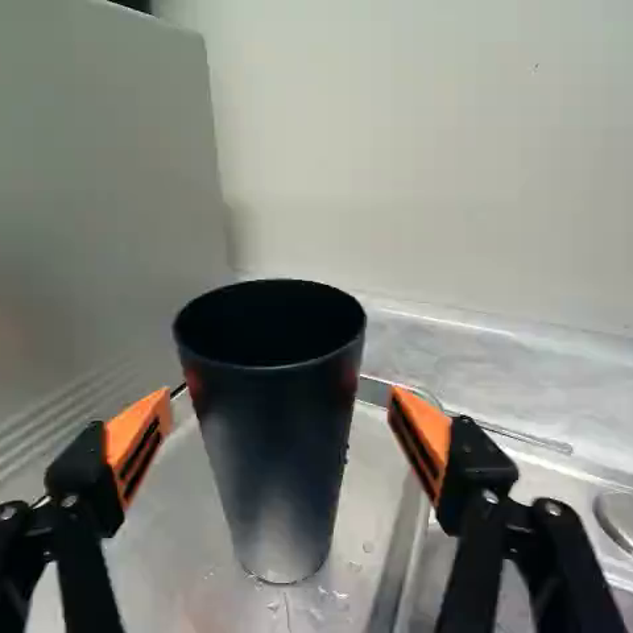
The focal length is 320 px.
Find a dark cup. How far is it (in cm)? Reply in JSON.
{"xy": [274, 434], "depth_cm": 12.3}
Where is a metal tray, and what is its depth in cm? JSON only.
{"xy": [173, 546], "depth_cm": 21.6}
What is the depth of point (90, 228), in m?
0.205
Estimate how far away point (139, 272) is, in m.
0.242
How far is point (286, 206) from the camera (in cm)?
35.6
